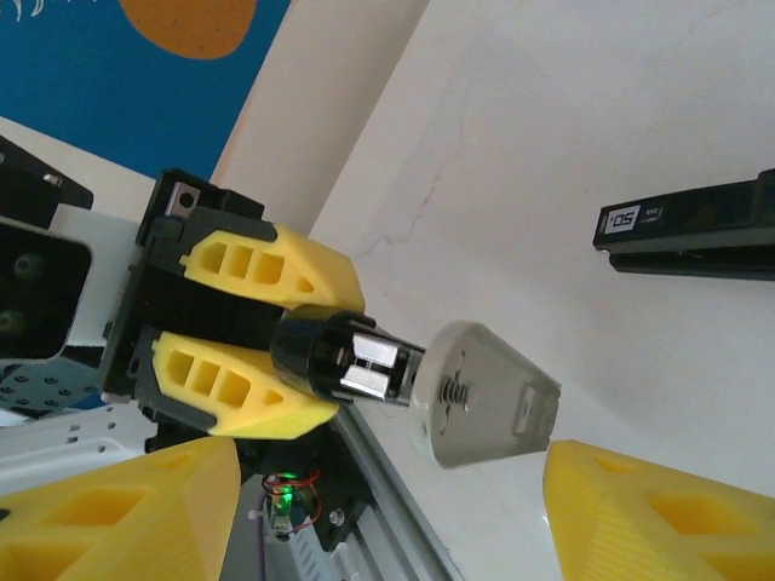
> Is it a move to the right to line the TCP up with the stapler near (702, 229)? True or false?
True
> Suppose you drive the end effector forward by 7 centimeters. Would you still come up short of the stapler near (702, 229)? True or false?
True
